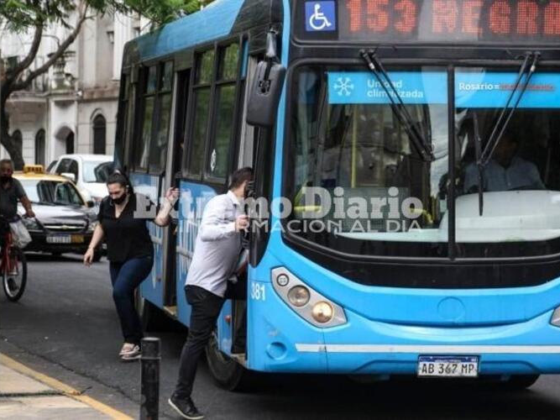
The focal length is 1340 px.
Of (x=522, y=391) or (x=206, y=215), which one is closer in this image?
(x=206, y=215)

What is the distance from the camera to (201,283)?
905cm

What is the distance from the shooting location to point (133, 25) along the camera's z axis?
45.2 metres

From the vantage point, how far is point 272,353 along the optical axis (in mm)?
8430

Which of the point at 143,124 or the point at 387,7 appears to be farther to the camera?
the point at 143,124

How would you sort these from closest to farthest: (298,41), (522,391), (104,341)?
(298,41)
(522,391)
(104,341)

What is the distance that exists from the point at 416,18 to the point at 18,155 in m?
26.5

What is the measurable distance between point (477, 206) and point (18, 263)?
30.0 feet

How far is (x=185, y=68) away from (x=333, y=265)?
3.70 m

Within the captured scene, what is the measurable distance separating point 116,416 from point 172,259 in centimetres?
289

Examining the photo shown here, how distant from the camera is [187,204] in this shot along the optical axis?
11.0 m

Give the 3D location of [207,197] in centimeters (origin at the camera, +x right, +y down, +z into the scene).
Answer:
(-56, -9, 1028)

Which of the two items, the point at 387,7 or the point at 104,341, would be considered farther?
the point at 104,341

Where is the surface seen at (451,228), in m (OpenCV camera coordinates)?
(1.08, 0.12, 8.42)

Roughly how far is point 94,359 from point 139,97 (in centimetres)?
299

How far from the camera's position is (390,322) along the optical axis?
27.6 feet

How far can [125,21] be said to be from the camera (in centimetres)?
4534

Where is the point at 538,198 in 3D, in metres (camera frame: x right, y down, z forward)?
(1.66, -0.07, 8.56)

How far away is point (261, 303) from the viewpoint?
8.47 m

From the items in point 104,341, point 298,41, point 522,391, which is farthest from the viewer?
point 104,341

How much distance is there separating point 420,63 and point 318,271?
4.79ft

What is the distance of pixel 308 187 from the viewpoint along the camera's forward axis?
332 inches

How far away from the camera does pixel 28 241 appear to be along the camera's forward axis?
649 inches
